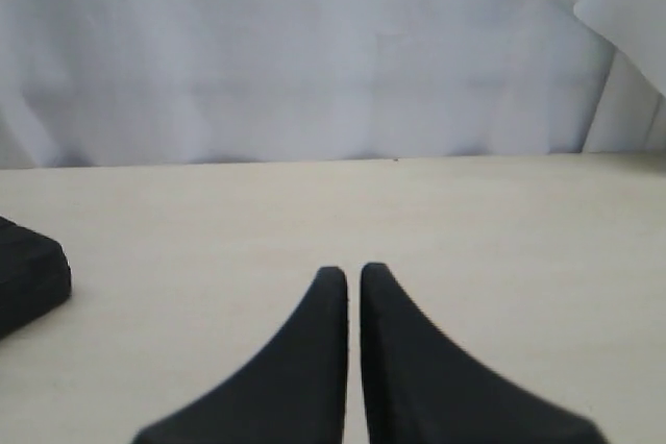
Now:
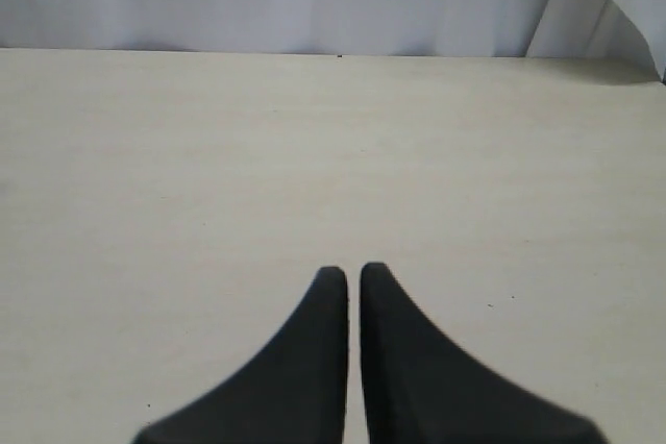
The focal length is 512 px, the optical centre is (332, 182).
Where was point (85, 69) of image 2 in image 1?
[165, 183]
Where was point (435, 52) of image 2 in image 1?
[489, 152]
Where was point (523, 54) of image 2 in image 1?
[579, 151]
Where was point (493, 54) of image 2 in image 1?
[548, 152]
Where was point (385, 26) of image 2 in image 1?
[438, 131]
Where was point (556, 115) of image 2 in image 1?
[620, 213]
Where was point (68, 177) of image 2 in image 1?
[149, 288]
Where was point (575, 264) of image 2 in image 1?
[657, 376]
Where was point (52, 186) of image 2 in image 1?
[136, 296]
